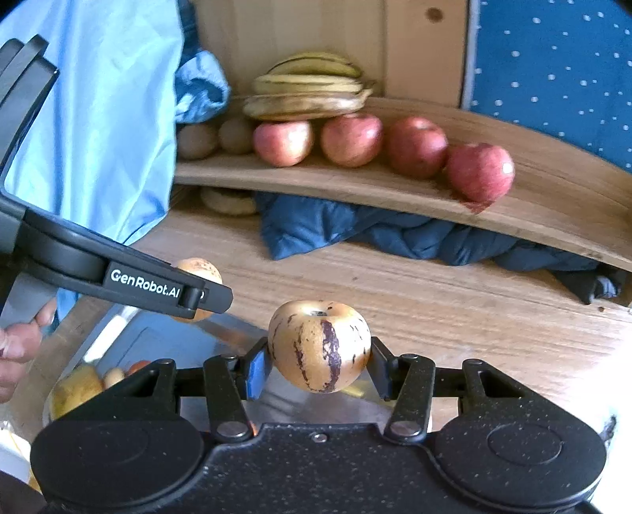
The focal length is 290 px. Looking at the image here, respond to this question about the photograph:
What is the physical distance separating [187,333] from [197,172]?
0.20 metres

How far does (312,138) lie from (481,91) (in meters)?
0.21

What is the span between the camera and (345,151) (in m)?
0.28

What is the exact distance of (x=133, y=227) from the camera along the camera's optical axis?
33.0cm

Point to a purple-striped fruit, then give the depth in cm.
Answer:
(319, 350), 11.3 cm

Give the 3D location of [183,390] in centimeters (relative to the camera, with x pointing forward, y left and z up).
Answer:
(8.4, 4.4, -3.8)

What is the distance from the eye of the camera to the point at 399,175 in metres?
0.30

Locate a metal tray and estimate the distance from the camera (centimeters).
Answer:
[158,336], 24.4 centimeters

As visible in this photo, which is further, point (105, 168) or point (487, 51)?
point (105, 168)

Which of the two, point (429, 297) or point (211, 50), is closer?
point (429, 297)

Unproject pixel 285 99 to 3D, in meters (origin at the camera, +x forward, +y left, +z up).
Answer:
(0.255, 0.033, 0.171)

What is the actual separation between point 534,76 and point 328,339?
0.35m

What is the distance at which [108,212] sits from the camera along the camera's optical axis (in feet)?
0.94

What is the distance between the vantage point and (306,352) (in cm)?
11.4

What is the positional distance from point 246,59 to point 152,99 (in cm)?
13.7

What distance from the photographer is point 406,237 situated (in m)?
0.30

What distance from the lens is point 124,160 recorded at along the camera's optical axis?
288mm

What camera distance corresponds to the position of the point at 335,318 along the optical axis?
0.12 metres

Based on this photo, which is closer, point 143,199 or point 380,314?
point 380,314
